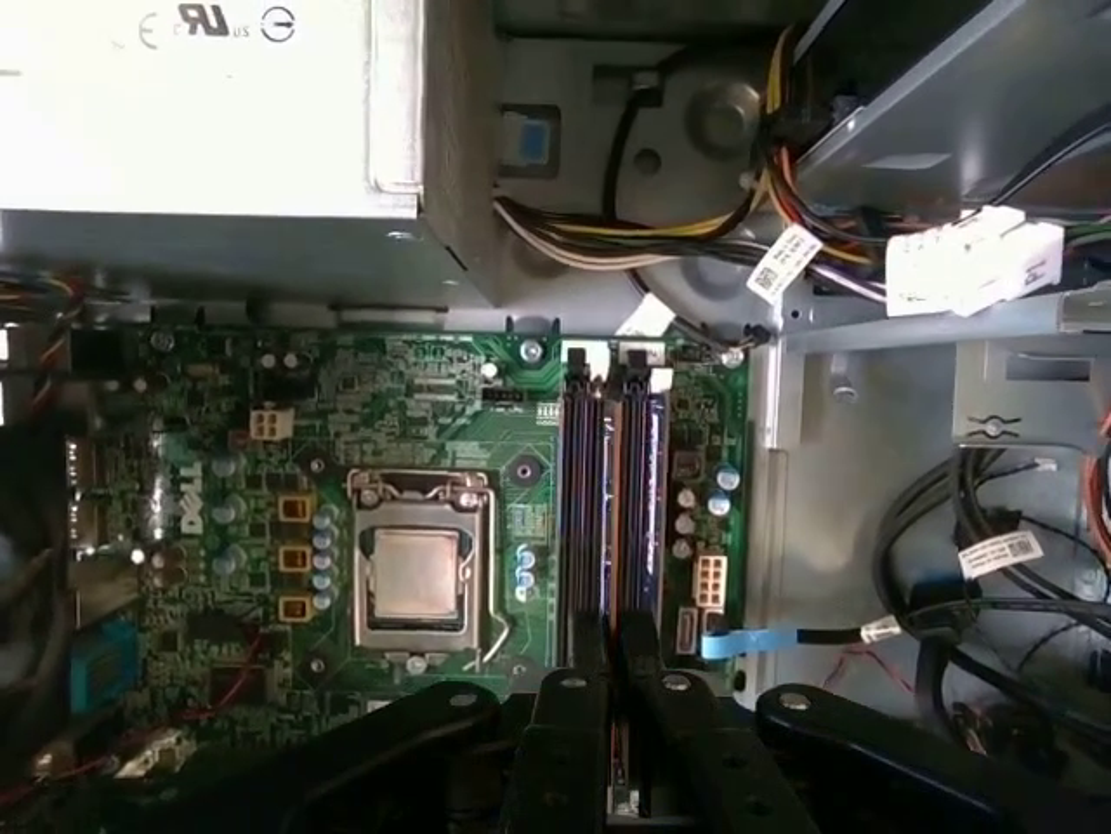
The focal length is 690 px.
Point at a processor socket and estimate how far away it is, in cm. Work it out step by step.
Location: (422, 522)
Edge pixels: (417, 652), (422, 471)
Span in pixels = sqrt((422 - 417)^2 + (652 - 471)^2) = 181 px
Real span: about 6.7 cm
Depth = focal length * real span / span in pixels = 690 * 6.7 / 181 = 25.5 cm
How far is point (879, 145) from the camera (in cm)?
17.6
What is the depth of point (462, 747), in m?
0.103
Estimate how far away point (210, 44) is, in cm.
10.0
